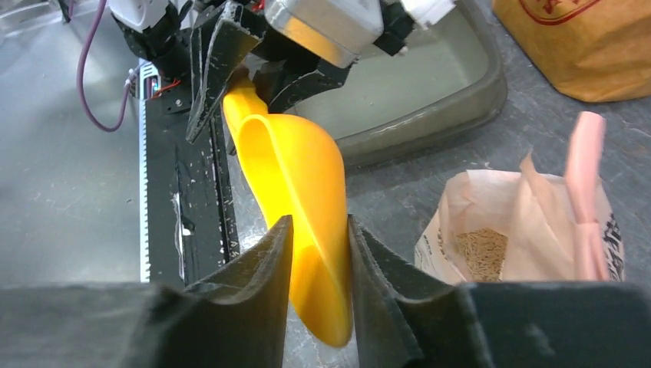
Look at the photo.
Compare the depth of the spot at (598,150) and the spot at (637,235). Which is farther?
The spot at (637,235) lies farther out.

From this vantage point, how far off is the spot at (107,111)? [cm]
Close to 61.0 centimetres.

Work out which of the spot at (224,185) and the spot at (438,237) is closer to the camera.
The spot at (438,237) is nearer the lens.

How far away does the spot at (256,34) sit from the point where this was shot? [cm]
It's about 17.6 centimetres away.

